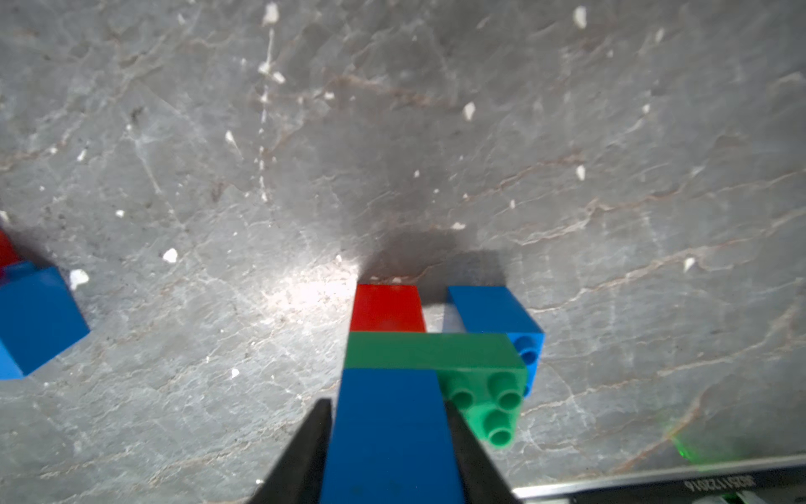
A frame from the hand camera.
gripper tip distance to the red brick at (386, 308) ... 4 cm.
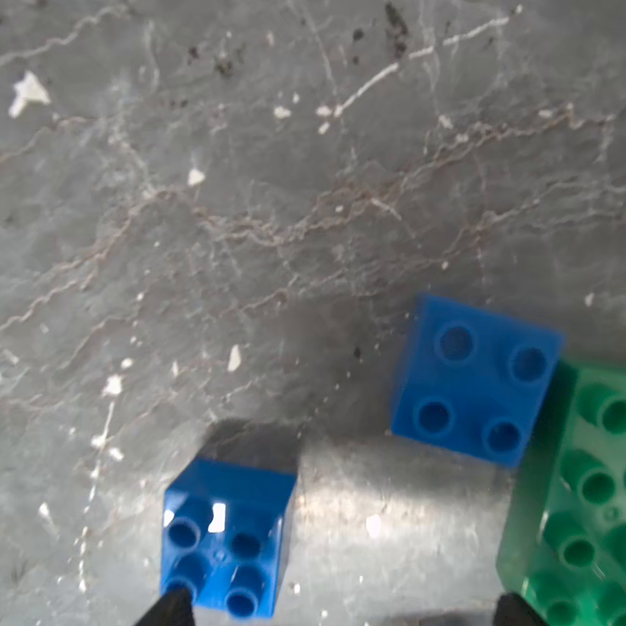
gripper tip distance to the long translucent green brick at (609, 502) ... 7 cm.
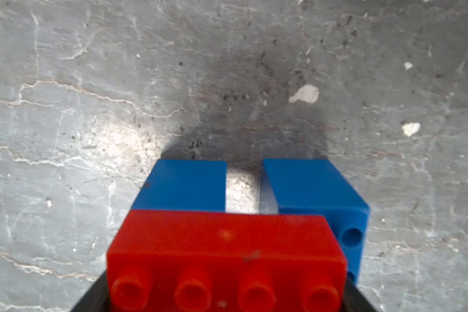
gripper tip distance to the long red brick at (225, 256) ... 3 cm.
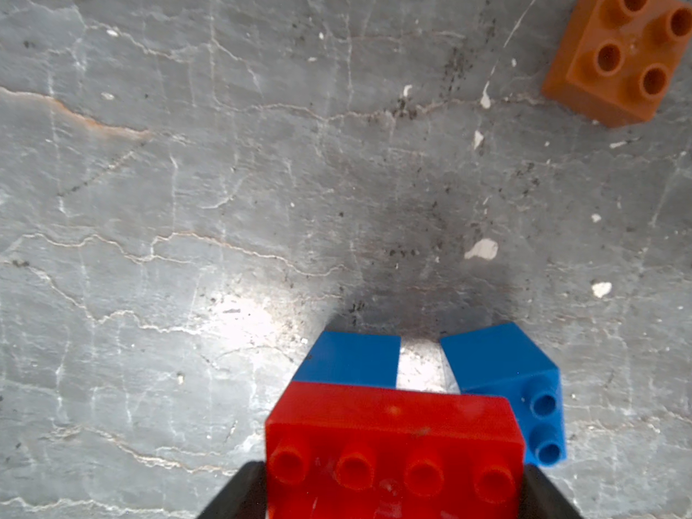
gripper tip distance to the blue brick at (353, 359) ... 4 cm.
